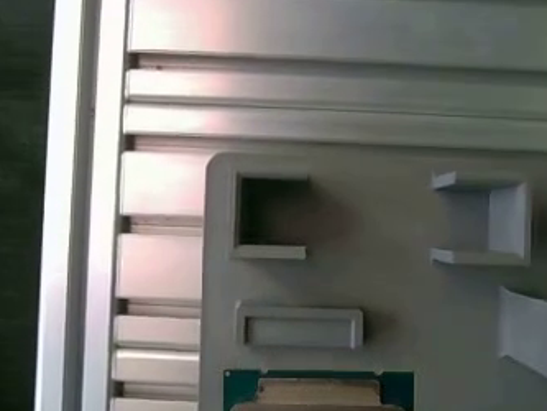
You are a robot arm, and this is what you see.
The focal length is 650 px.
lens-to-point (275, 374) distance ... 6.8 inches
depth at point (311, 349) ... 12.0 inches
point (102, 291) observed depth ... 12.5 inches
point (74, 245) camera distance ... 12.6 inches
